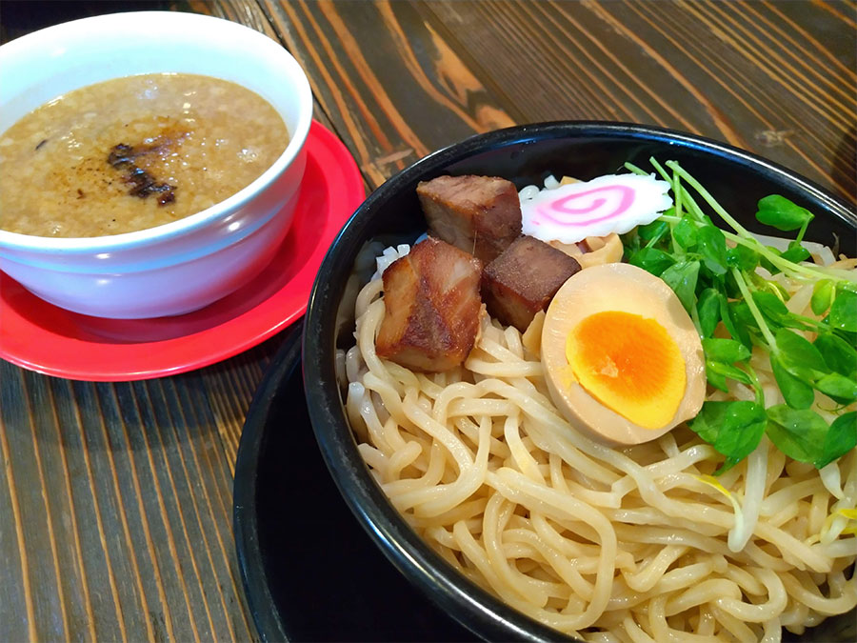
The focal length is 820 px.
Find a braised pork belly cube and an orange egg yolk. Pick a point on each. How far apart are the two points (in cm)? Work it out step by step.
Braised pork belly cube: at (430, 308), depth ≈ 24.2 cm
Orange egg yolk: at (628, 366), depth ≈ 23.7 cm
Difference in the image plane ≈ 5.9 cm
Depth difference = 24.2 - 23.7 = 0.5 cm
Distance = sqrt(difference in the image plane^2 + depth difference^2) = sqrt(5.9^2 + 0.5^2) = 5.9 cm
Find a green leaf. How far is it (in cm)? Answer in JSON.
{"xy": [741, 430], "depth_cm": 21.9}
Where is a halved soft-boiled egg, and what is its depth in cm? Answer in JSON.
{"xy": [622, 354], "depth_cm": 23.9}
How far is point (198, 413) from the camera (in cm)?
28.9
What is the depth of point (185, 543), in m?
0.26
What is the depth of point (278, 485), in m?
0.26
